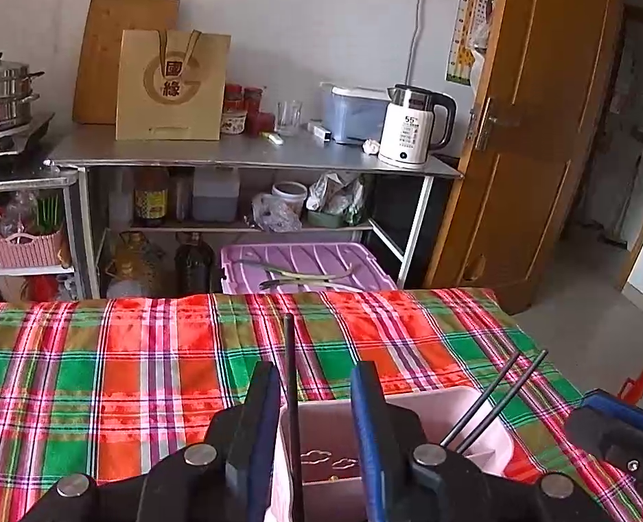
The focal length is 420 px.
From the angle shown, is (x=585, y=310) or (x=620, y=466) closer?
(x=620, y=466)

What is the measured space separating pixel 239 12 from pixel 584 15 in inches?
50.93

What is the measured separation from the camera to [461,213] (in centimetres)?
141.0

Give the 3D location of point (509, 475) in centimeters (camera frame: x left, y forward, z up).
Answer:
(-19.4, 36.2, -22.0)

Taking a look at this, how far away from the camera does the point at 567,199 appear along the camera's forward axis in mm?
1696

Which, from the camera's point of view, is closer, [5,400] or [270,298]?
[5,400]

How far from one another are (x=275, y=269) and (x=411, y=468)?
1.31m

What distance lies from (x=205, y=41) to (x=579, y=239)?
3386mm

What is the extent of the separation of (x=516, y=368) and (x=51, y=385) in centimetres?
57.2

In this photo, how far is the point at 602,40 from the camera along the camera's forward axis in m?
1.29

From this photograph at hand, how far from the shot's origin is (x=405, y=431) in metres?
0.09

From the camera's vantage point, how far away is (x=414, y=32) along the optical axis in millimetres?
1463

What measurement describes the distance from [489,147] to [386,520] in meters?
1.42

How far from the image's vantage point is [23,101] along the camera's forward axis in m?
0.91

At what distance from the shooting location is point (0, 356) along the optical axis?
372 millimetres

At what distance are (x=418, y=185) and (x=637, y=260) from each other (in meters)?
2.15

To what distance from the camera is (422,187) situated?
1.29 metres

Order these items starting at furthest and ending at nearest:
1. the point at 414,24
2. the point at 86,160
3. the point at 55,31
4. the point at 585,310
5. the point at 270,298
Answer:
the point at 585,310 → the point at 414,24 → the point at 55,31 → the point at 86,160 → the point at 270,298

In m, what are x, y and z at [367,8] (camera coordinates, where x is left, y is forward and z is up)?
(-0.172, 1.361, 0.938)

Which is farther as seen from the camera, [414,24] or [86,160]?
[414,24]

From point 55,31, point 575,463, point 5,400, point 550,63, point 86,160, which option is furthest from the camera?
point 550,63

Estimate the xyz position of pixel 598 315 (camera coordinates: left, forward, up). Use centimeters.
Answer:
(-167.2, 214.2, -32.8)

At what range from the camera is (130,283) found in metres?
1.33
